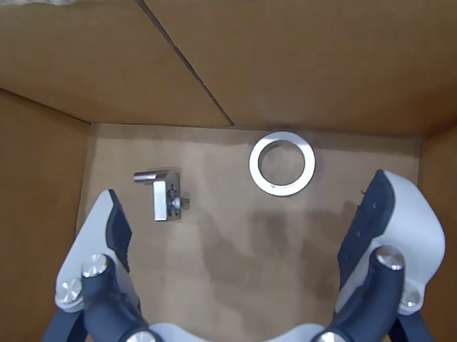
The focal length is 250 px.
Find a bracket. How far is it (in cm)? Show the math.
Position in the image: (161, 196)
Endpoints: (154, 170), (171, 220)
Span in the image = sqrt((171 - 154)**2 + (220 - 170)**2) = 53 px
Physical span ~ 4.3 cm
Depth = focal length * physical span / span in the image = 250 * 4.3 / 53 = 20.3 cm
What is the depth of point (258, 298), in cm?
20.3
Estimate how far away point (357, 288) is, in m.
0.073
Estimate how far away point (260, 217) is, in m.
0.208
